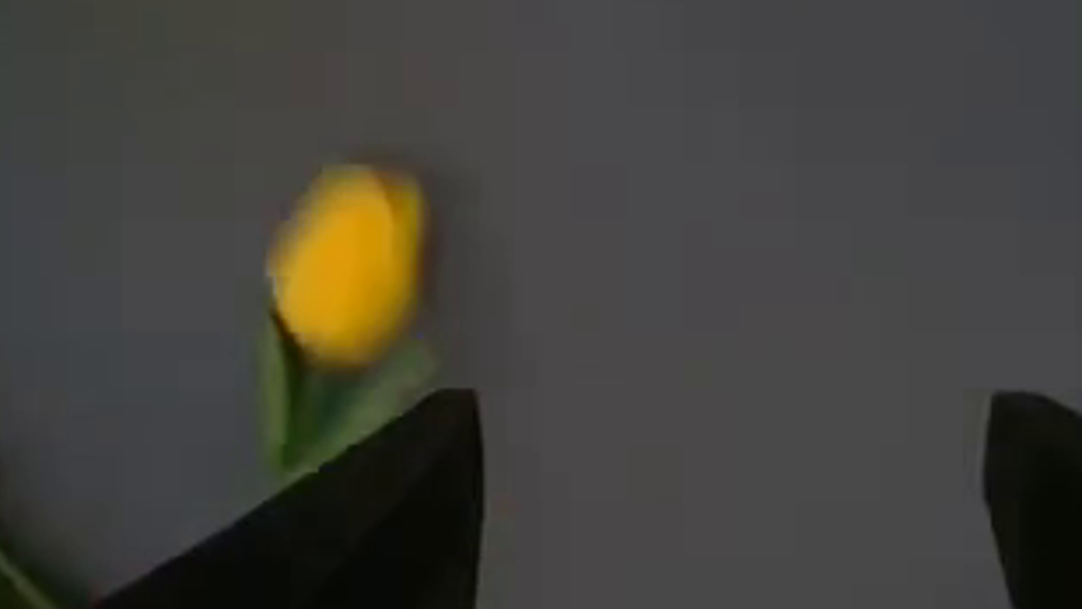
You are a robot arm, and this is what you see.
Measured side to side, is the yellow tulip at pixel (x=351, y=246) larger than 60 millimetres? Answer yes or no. No.
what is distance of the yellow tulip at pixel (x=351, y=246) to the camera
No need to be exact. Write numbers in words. Two hundred sixty-nine millimetres.
